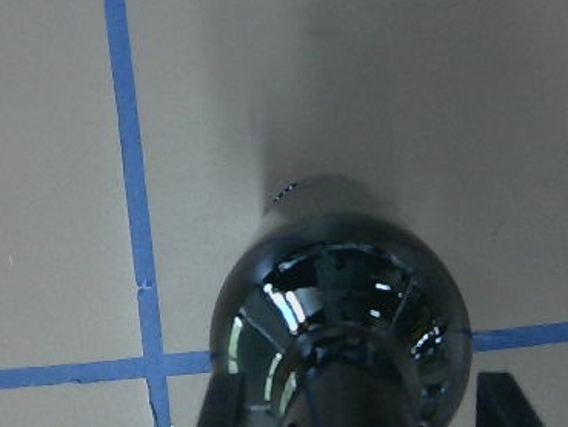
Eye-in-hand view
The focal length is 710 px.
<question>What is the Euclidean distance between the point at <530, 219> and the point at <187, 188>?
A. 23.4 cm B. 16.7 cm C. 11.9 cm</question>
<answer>B</answer>
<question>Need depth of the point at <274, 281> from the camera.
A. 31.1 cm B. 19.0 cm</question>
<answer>B</answer>
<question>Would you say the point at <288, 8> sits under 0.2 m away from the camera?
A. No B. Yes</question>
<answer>A</answer>
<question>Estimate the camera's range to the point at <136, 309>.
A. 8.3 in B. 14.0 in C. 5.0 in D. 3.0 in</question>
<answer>B</answer>
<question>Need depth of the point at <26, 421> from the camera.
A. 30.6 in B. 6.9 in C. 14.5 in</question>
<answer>C</answer>
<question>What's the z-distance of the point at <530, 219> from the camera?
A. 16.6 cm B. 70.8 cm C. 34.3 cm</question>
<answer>C</answer>
